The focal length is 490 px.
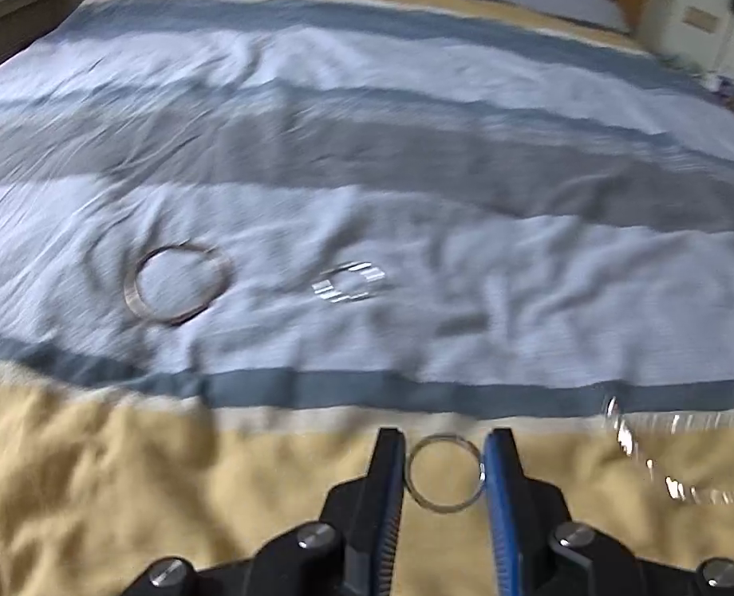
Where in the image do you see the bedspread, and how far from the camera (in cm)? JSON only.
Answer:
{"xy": [453, 138], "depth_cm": 49.8}

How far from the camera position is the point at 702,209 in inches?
17.26

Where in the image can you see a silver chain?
(678, 491)

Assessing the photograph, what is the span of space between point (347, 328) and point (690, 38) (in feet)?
7.045

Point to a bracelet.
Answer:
(349, 280)

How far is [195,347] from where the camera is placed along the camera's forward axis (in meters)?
0.273

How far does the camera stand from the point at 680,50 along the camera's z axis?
1.574 metres

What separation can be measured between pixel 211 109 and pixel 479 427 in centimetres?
45.3

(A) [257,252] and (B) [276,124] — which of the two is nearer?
(A) [257,252]

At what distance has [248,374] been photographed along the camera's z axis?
0.262 metres

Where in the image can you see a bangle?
(179, 283)

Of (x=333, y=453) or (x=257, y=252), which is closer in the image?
(x=333, y=453)

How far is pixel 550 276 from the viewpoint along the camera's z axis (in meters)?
0.346

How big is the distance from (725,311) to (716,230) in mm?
129

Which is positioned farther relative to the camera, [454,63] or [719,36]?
[719,36]

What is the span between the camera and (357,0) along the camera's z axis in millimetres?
1072

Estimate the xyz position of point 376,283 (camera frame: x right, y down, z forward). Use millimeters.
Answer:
(6, -10, 321)

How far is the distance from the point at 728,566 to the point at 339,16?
109.5 cm

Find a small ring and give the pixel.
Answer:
(443, 473)

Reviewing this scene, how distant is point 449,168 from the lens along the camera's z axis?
447mm

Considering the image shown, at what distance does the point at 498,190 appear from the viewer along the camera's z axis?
42.5 cm

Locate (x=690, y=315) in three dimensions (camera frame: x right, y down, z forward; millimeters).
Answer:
(250, 13, 322)
